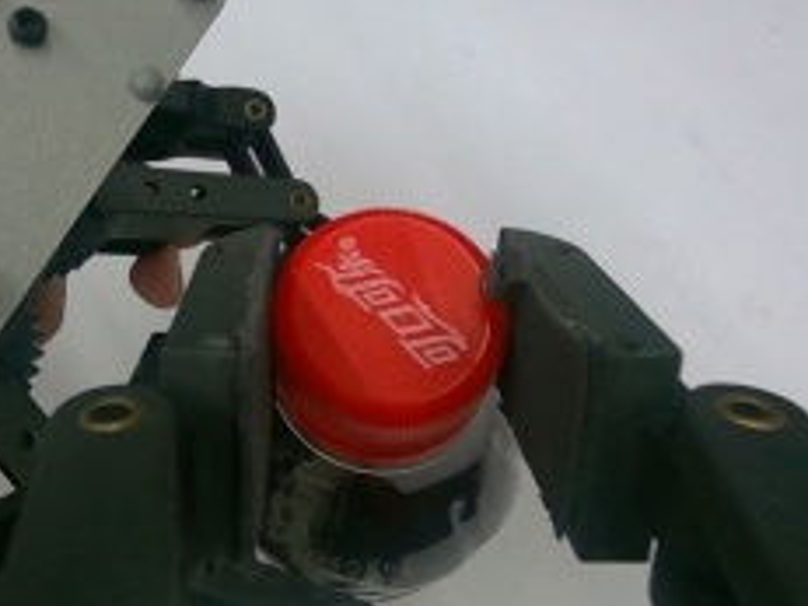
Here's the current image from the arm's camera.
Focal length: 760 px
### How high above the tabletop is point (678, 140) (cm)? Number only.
0.0

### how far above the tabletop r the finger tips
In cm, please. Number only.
18.1

